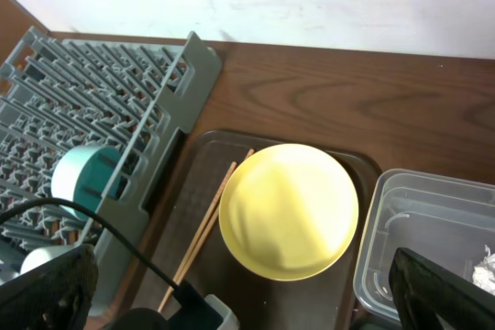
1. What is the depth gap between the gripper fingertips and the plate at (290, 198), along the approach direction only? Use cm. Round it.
29 cm.
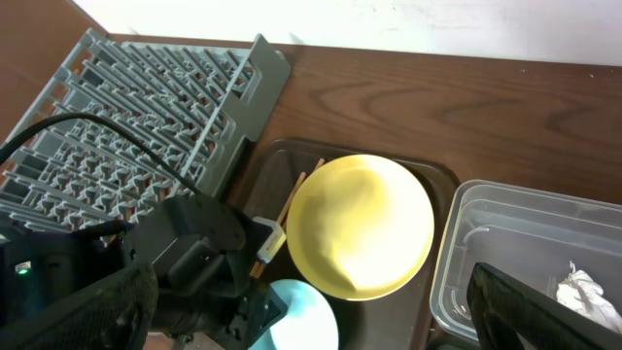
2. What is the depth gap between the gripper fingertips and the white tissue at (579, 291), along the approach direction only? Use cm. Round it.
15 cm.
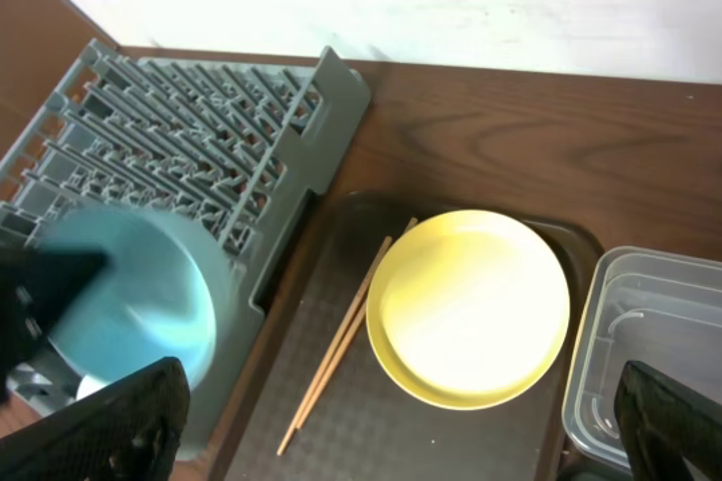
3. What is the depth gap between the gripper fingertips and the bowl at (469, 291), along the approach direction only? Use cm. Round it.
28 cm.
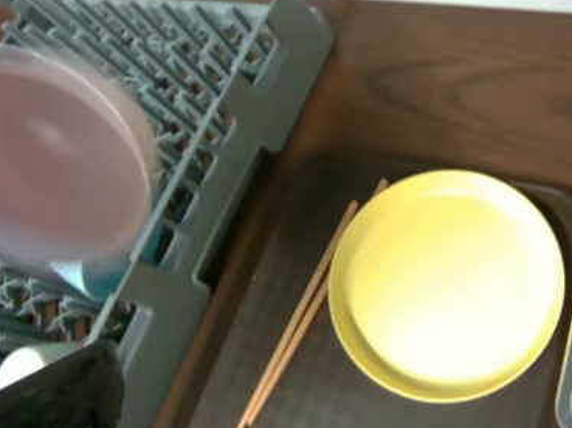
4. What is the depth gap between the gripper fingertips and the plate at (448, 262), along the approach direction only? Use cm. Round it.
29 cm.
